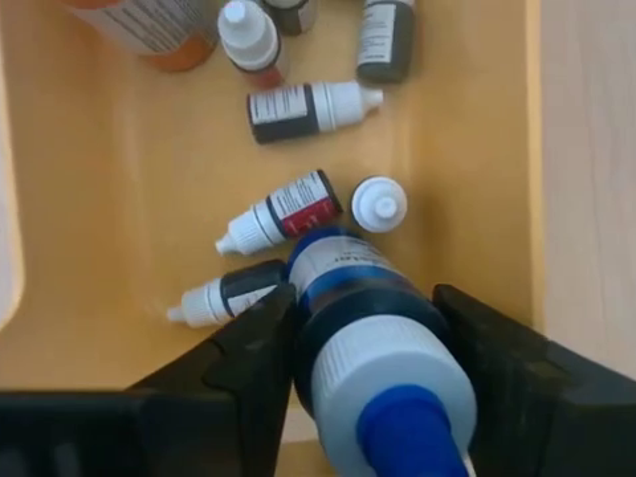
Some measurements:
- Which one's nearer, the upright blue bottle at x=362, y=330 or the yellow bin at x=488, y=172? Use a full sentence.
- Between the upright blue bottle at x=362, y=330 and the yellow bin at x=488, y=172, the lens is nearest to the upright blue bottle.
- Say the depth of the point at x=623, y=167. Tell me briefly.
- The depth of the point at x=623, y=167 is 159 mm.
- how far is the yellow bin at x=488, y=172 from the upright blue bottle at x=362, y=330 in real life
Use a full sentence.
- distance from the upright blue bottle at x=362, y=330 to the yellow bin at x=488, y=172 is roughly 63 mm
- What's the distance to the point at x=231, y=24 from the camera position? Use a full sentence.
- Relative to the camera, the point at x=231, y=24 sits at a depth of 122 mm.
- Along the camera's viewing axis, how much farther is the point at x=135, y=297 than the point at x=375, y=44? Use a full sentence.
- The depth of the point at x=135, y=297 exceeds that of the point at x=375, y=44 by 25 mm.
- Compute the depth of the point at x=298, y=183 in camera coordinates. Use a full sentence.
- The distance from the camera to the point at x=298, y=183 is 150 mm.
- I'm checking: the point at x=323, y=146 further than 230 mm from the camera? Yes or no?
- no
